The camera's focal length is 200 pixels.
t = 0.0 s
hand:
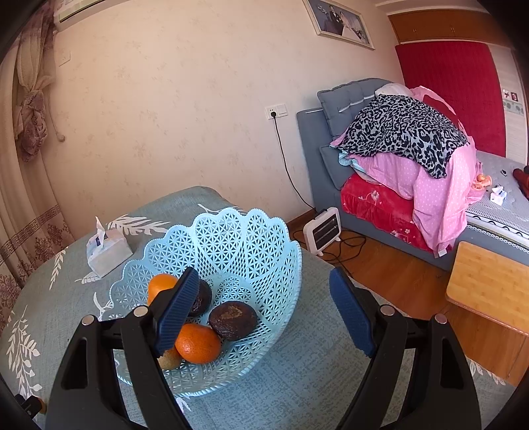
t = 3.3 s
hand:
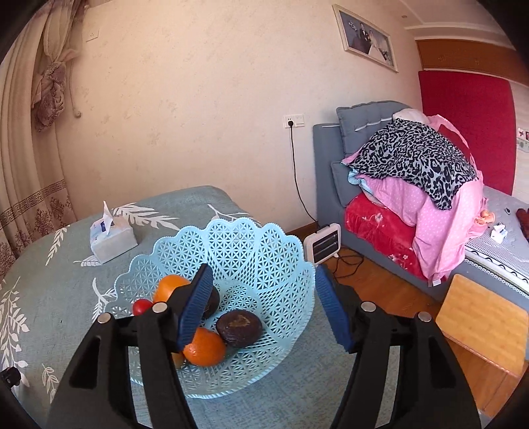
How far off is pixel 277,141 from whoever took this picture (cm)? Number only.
132
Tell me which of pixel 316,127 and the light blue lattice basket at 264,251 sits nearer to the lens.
light blue lattice basket at 264,251
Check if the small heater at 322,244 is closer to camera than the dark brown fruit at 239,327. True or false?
false
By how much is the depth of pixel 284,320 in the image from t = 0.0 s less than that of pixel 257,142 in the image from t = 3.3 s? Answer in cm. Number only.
115
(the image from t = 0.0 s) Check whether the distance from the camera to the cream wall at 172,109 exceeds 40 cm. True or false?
true
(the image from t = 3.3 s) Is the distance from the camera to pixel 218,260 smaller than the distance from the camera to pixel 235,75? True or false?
true
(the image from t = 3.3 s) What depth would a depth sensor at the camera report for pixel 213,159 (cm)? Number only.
118
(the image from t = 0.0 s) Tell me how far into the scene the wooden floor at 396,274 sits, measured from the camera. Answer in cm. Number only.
96
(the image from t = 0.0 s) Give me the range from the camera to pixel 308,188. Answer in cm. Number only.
162
